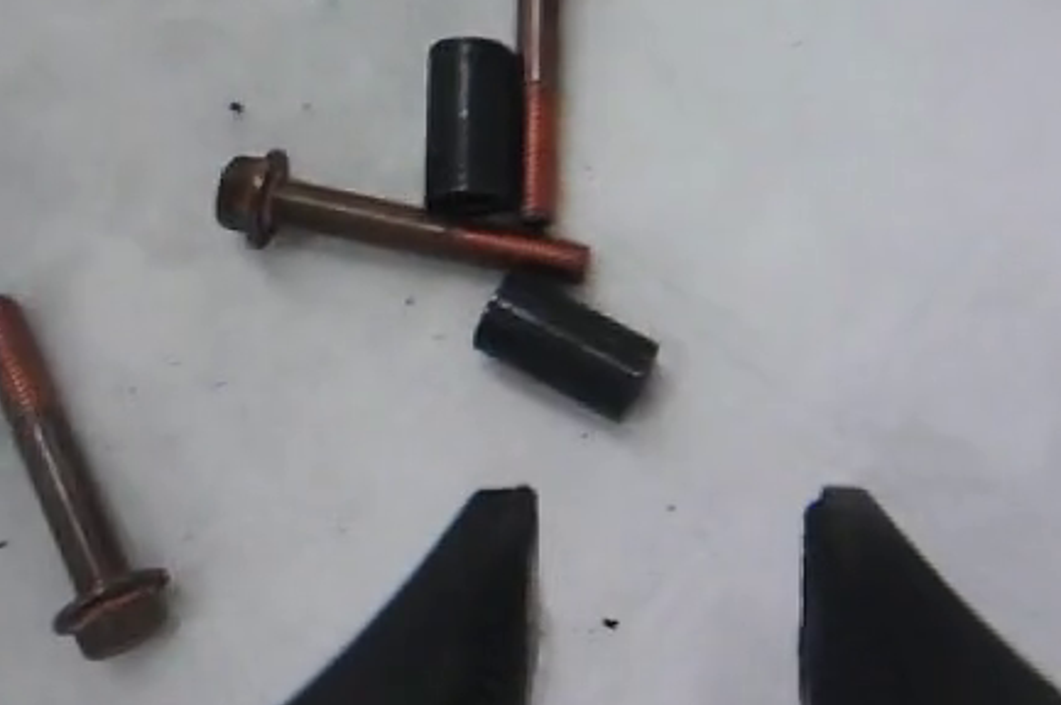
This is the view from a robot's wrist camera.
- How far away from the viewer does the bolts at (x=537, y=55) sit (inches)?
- 10.3 inches
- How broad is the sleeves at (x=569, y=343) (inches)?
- 0.7 inches
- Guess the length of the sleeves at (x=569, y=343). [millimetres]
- 36 millimetres
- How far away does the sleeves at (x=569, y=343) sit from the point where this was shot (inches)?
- 9.5 inches
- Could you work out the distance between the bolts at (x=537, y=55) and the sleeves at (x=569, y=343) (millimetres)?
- 65 millimetres
